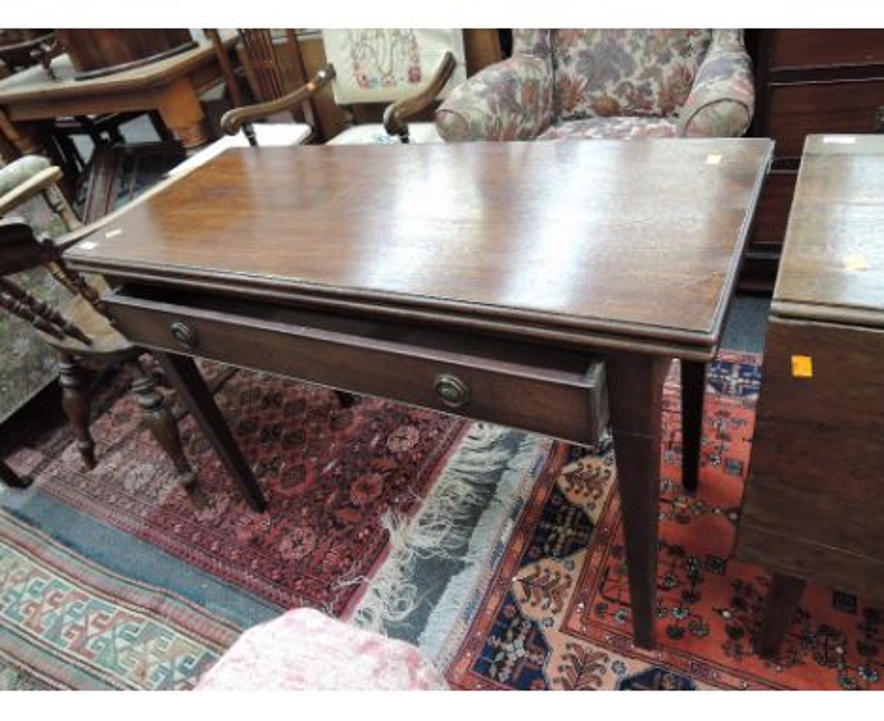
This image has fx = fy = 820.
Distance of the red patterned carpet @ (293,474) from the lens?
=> Its depth is about 170.9 centimetres.
